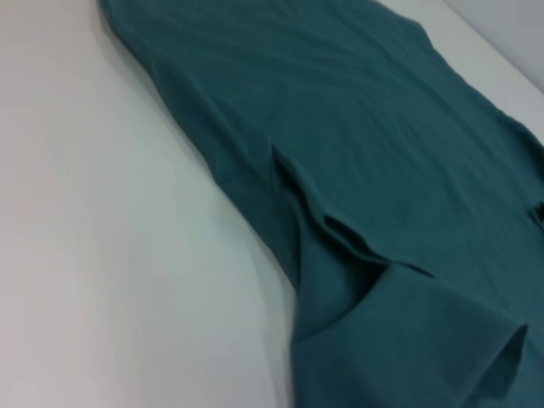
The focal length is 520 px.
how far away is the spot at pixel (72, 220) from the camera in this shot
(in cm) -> 22.6
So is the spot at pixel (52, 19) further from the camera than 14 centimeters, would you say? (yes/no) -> yes
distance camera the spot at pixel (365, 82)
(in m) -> 0.519
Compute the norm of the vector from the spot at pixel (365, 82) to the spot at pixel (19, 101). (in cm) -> 34.6
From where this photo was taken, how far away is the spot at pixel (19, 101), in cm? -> 26.6
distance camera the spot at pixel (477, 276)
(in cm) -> 34.5
